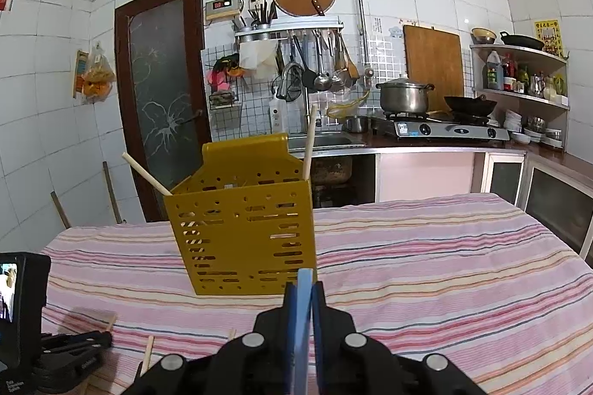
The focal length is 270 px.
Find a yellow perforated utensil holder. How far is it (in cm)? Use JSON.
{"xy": [240, 216], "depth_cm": 25.5}
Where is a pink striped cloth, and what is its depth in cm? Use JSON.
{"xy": [464, 278], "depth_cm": 27.0}
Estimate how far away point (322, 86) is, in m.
1.274
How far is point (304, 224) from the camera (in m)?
0.258
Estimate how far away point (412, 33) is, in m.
1.234
